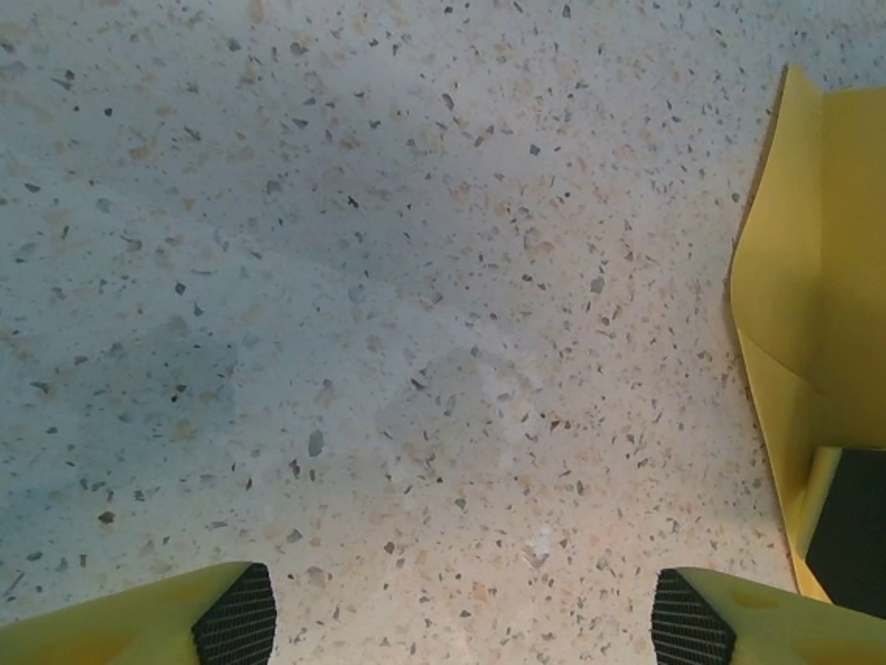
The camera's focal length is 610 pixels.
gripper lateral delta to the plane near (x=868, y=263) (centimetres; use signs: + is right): 13.6
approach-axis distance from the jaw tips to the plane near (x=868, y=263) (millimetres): 132
